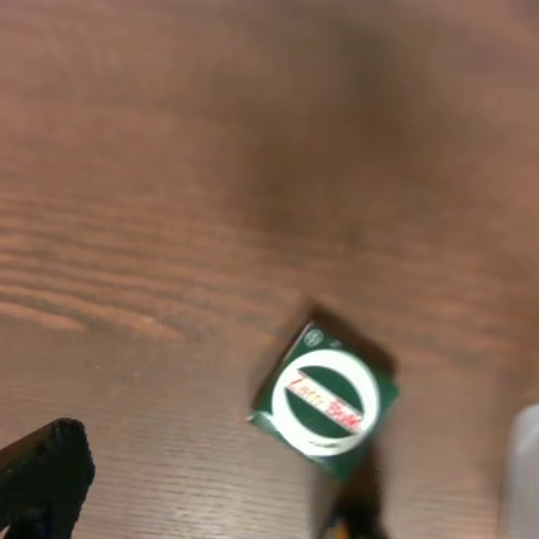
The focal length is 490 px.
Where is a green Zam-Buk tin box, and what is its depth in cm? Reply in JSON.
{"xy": [330, 391], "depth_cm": 25.9}
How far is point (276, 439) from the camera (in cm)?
28.0
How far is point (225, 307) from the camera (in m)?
0.289
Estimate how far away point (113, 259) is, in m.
0.292
